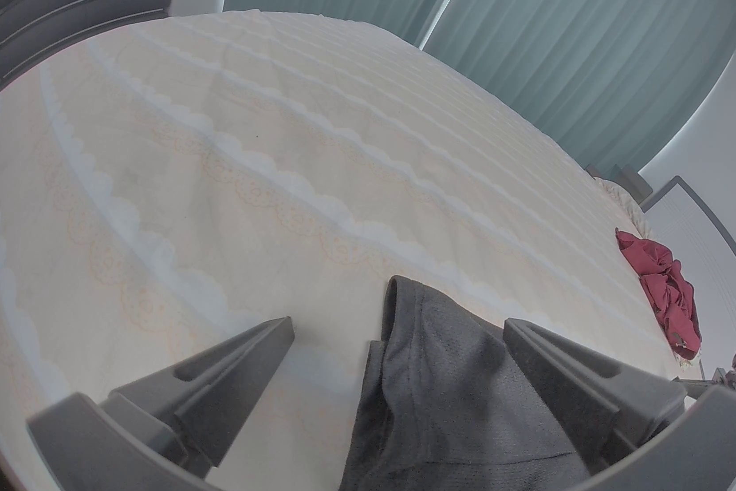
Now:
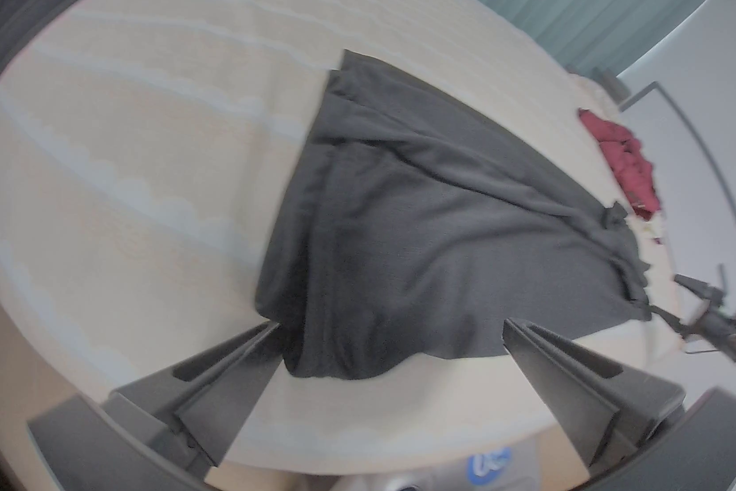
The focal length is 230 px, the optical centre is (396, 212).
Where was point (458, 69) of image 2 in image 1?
[524, 256]
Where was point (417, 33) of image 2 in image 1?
[468, 191]
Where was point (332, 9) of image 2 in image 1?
[344, 152]
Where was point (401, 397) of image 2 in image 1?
out of view
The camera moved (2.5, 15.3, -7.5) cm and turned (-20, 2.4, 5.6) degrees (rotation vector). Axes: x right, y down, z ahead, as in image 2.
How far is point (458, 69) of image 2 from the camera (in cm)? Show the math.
In image 1: (524, 256)
Lens distortion: too large to triangulate
Estimated depth ≈ 27.4 cm
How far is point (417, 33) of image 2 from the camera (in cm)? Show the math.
In image 1: (468, 191)
Lens distortion: too large to triangulate
Estimated depth ≈ 27.4 cm
